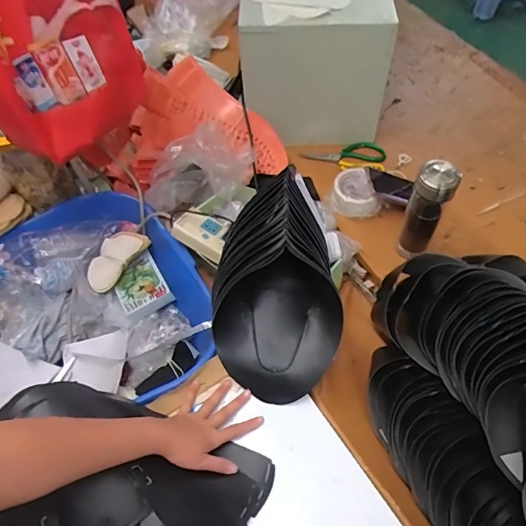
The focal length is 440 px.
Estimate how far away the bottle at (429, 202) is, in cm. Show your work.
Opposite edges: (448, 161), (400, 255)
True span ≈ 19.3 cm
Apparent span = √((448 - 400)² + (255 - 161)²) = 106 px
Depth = focal length × true span / apparent span = 440 × 19.3 / 106 = 80.1 cm
